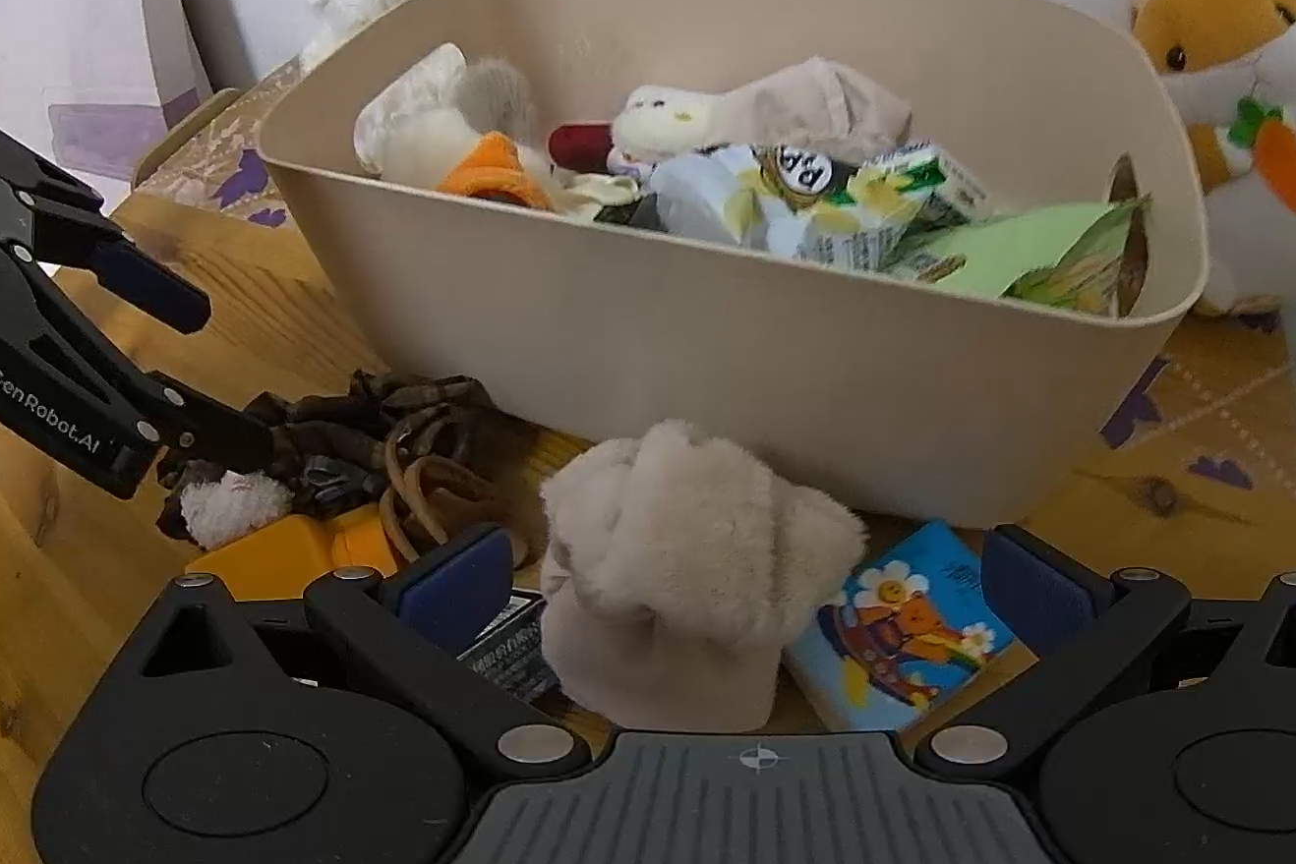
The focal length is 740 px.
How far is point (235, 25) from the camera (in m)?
0.498
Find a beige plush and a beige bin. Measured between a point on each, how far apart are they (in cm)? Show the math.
Beige plush: pixel (684, 556), depth ~ 13.8 cm
Beige bin: pixel (763, 360), depth ~ 17.6 cm
Offset in the image plane ~ 4.1 cm
Depth offset = 17.6 - 13.8 = 3.8 cm
Straight-line distance = sqrt(offset in the image plane**2 + depth offset**2) = sqrt(4.1**2 + 3.8**2) = 5.6 cm
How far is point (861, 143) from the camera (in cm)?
26.2
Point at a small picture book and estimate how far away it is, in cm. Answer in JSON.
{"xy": [901, 625], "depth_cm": 19.6}
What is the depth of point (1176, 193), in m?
0.189
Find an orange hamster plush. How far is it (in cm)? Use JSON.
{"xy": [1265, 114], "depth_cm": 23.5}
